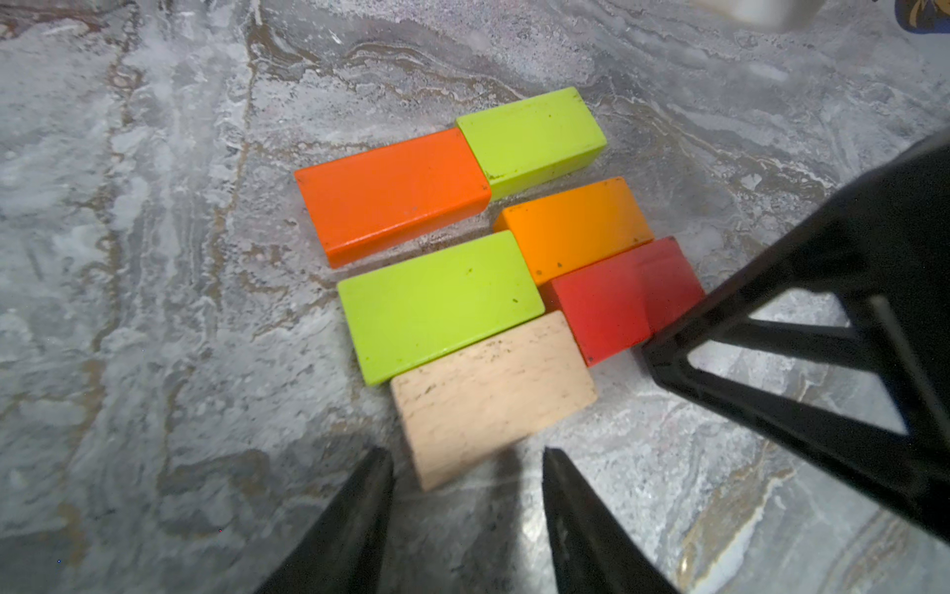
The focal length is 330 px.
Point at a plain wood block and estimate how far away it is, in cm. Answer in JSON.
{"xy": [493, 395], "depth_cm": 9.0}
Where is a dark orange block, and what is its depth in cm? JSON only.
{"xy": [390, 193], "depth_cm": 10.2}
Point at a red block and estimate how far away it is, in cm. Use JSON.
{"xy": [617, 297], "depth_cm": 10.7}
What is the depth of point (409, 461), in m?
0.091
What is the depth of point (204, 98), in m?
0.109
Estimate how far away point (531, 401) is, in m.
0.092
